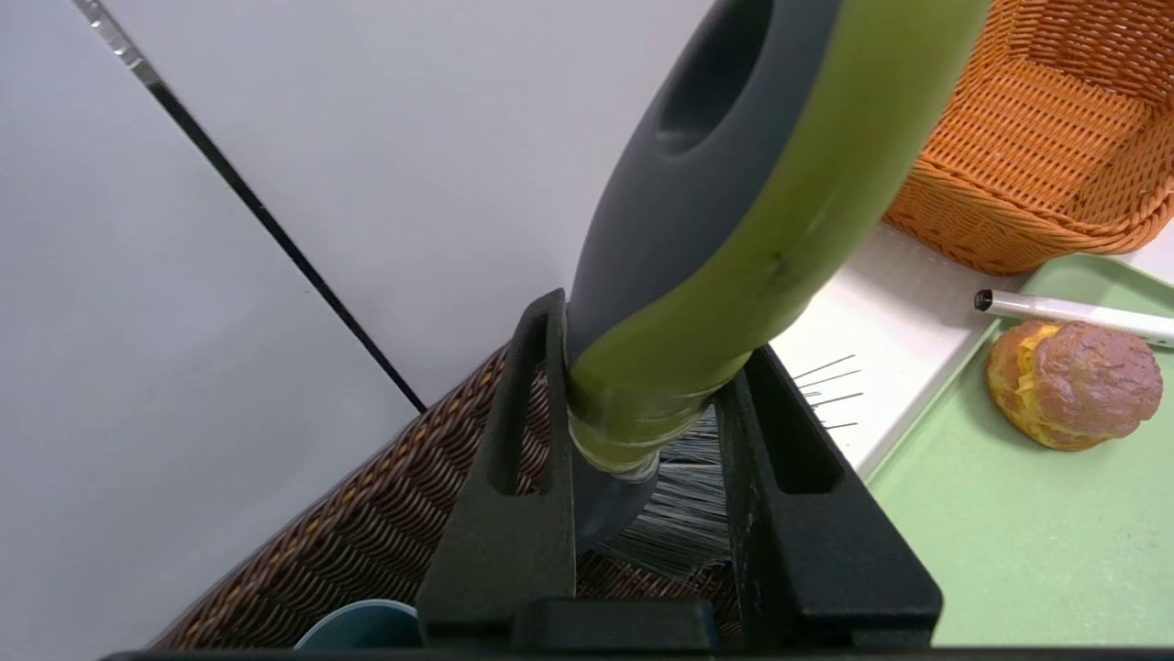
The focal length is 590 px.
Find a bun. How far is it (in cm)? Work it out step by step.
Location: (1074, 377)
Endpoints: (1072, 450), (1077, 323)
Span in the image = sqrt((1077 - 1072)**2 + (450 - 323)**2) = 127 px
Actual span ~ 7.4 cm
Depth = focal length * actual span / span in the image = 590 * 7.4 / 127 = 34.4 cm
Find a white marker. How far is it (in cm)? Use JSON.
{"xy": [1004, 304], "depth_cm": 37.2}
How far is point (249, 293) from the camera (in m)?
0.189
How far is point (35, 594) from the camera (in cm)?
19.9
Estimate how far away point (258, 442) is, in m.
0.229
